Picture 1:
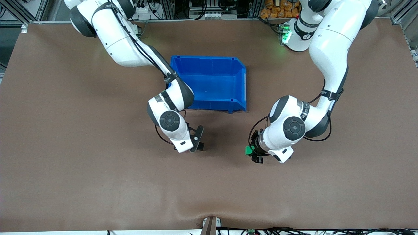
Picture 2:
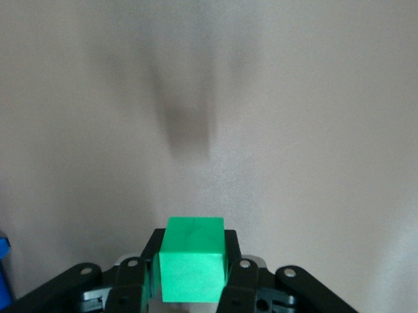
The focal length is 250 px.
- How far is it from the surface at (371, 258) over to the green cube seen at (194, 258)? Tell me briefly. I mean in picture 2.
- Roughly 260 millimeters in a straight line.
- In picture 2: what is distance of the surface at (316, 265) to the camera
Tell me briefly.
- The depth is 293 millimeters.
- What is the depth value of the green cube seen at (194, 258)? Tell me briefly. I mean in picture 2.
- Roughly 127 millimeters.
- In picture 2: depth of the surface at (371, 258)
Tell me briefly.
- 289 millimeters.
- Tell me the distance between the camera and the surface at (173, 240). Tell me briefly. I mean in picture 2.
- 135 millimeters or so.
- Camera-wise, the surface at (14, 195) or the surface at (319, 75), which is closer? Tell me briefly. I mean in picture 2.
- Looks like the surface at (319, 75).
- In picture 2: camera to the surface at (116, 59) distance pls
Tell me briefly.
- Roughly 213 millimeters.
